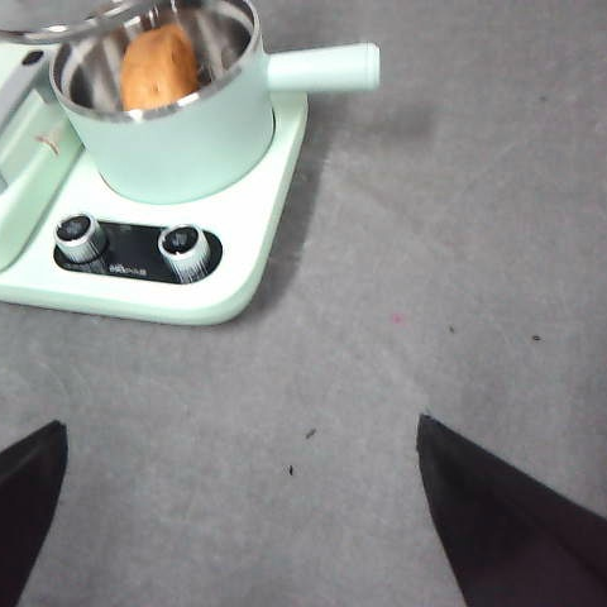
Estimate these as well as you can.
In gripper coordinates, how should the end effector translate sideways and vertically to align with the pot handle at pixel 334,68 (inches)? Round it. 3 inches right and 3 inches up
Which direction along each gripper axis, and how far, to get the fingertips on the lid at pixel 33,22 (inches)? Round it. 5 inches left, 4 inches up and 12 inches forward
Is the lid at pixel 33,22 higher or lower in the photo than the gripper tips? higher
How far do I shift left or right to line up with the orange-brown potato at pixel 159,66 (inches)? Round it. 2 inches left
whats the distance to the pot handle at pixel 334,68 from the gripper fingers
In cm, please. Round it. 34 centimeters
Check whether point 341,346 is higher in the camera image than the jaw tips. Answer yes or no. yes
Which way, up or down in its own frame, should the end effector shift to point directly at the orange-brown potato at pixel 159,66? up
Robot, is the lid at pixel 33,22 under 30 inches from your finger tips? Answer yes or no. yes
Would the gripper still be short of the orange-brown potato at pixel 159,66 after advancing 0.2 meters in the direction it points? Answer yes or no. yes
